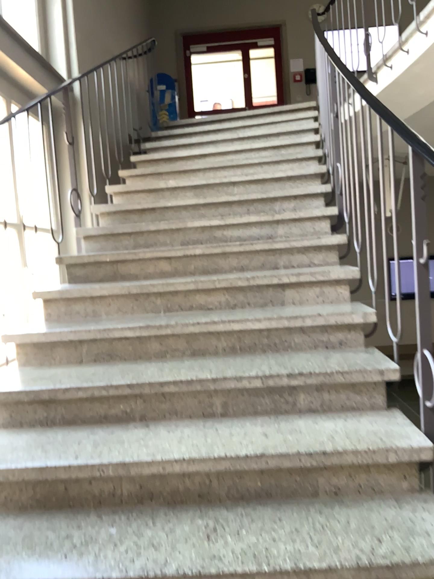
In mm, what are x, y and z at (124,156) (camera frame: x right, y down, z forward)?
(-822, -1138, 4367)

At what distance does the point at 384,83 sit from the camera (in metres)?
3.82

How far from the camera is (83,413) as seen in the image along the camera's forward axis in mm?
1828

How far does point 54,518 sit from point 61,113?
259cm

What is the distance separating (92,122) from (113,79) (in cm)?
61

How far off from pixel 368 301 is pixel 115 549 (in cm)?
152

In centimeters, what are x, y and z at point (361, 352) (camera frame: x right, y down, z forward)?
(57, 27, 192)

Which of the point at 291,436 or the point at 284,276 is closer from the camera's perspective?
the point at 291,436

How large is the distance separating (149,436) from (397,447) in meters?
0.81

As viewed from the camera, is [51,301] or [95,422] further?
[51,301]

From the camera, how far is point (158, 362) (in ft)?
6.42

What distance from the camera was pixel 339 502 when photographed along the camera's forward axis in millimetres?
1410

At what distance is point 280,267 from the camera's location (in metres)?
2.55

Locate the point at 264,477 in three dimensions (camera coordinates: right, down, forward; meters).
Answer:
(0.15, 0.60, 1.50)

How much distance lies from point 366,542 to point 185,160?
10.5ft

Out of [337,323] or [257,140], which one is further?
[257,140]

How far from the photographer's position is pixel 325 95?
9.32 ft

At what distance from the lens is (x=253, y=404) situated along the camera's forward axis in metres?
1.76

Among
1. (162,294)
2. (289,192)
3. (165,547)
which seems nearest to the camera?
(165,547)

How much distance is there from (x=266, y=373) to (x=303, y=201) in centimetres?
165

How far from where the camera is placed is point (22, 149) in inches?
127

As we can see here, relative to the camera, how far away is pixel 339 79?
268cm

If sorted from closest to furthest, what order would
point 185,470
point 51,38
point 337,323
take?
point 185,470, point 337,323, point 51,38
